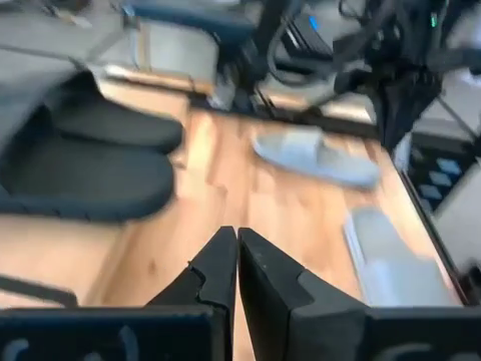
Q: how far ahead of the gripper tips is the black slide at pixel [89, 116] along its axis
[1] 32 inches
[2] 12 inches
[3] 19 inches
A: 2
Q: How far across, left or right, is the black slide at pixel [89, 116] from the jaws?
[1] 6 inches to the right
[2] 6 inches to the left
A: 2
